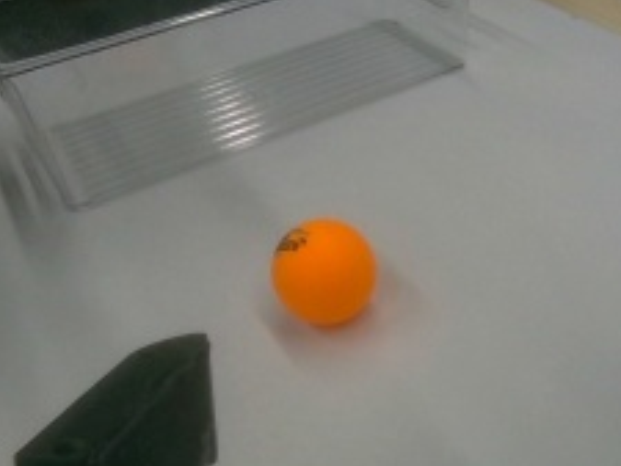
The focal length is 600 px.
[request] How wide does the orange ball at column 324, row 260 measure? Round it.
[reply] The orange ball at column 324, row 260: about 0.04 meters.
